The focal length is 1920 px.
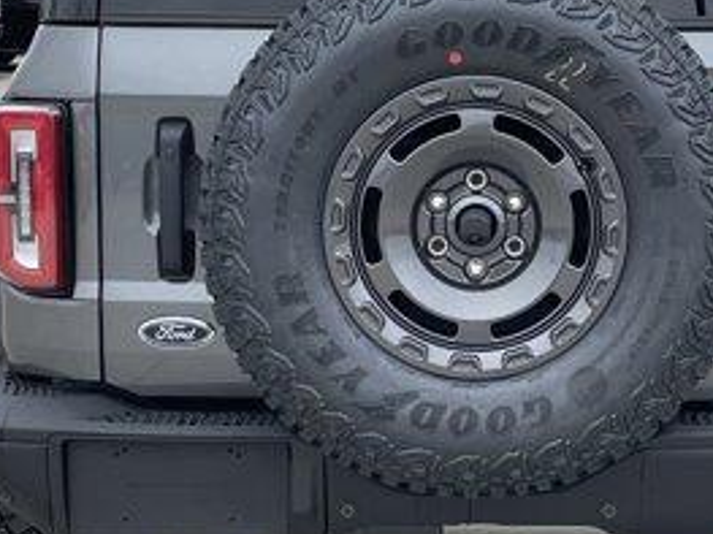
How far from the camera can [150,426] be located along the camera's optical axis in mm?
3460

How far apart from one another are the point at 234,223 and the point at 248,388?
1.38 ft

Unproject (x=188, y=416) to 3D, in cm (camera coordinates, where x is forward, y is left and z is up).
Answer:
(351, 30, -27)

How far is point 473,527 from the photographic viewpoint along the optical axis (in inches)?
135

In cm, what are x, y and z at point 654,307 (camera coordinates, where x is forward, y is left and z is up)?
(314, -49, -7)

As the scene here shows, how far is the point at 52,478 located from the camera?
11.5 feet

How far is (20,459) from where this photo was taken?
11.5ft

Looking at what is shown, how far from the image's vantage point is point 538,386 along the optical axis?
316 cm

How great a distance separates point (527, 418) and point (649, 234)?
1.19 feet

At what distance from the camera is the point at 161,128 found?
11.4 feet

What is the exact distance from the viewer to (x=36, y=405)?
3.55 metres

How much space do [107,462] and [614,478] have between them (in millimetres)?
903

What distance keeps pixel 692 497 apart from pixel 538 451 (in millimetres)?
396

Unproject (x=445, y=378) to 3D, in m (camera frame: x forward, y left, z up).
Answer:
(3.18, -0.15, -0.18)

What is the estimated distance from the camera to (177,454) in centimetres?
344

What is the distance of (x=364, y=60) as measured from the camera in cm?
313

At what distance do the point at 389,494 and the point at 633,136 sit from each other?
30.7 inches

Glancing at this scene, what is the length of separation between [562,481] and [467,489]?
159 mm
